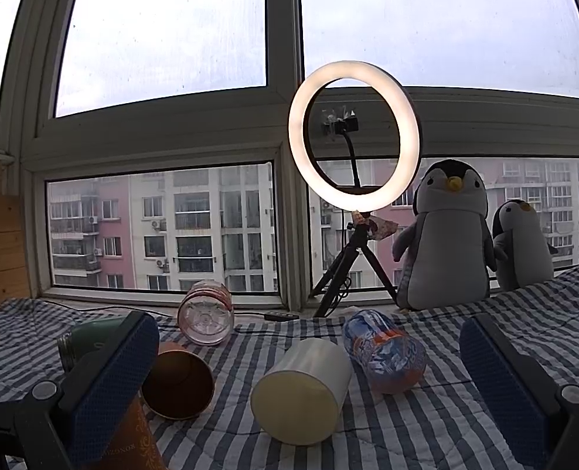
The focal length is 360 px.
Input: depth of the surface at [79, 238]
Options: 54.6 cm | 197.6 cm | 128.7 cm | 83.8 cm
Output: 83.8 cm
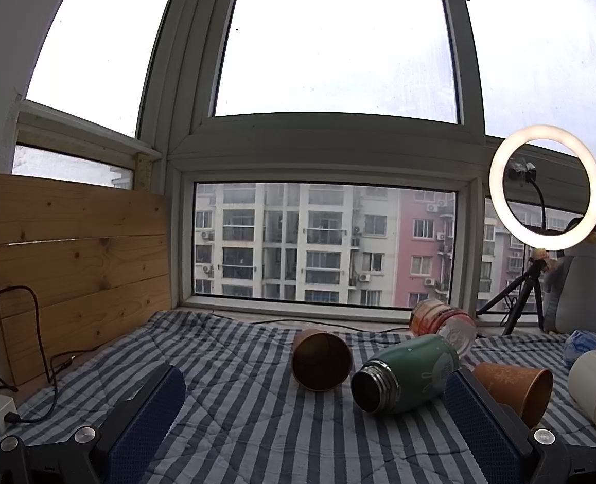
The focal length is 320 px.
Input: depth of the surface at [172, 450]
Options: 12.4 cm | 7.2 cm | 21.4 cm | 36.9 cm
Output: 21.4 cm
